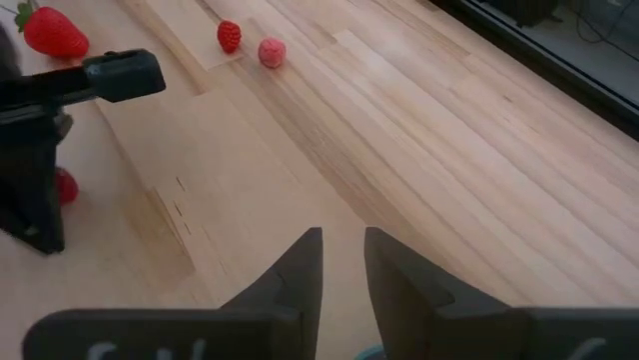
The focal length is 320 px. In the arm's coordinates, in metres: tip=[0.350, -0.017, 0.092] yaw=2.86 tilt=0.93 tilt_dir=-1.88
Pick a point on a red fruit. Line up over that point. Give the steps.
Red fruit: pixel (230, 33)
Spot straight below the gripper: (325, 304)
Offset right in the picture ≈ -0.090 m
Offset up in the picture ≈ 0.235 m
Picture right, in the arm's axes = (cos(yaw), sin(yaw)) = (cos(2.86), sin(2.86)) = (-0.961, 0.278)
Picture up, in the arm's axes = (-sin(yaw), cos(yaw)) = (-0.278, -0.961)
Move = offset right × picture right + offset up × picture up = -0.090 × (-0.961, 0.278) + 0.235 × (-0.278, -0.961) = (0.021, -0.251) m
New position = tip + move = (0.350, -0.017) + (0.021, -0.251) = (0.371, -0.268) m
Distance to move = √(0.021² + (-0.251)²) = 0.252 m
Lined up already (within 0.02 m)? 0.252 ≥ 0.02, so no
